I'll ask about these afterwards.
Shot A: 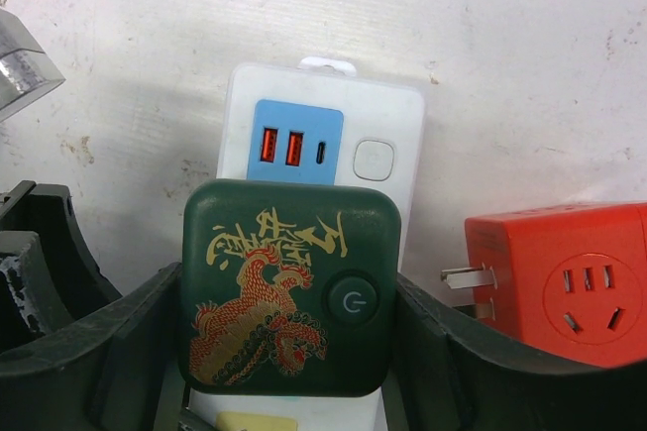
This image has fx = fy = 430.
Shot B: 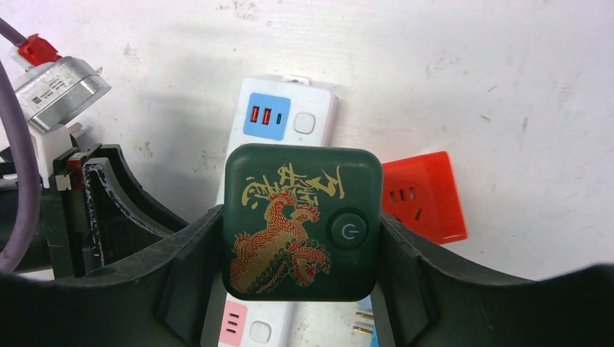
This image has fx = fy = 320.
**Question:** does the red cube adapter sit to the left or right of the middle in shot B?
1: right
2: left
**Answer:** 1

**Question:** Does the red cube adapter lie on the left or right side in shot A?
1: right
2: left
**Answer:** 1

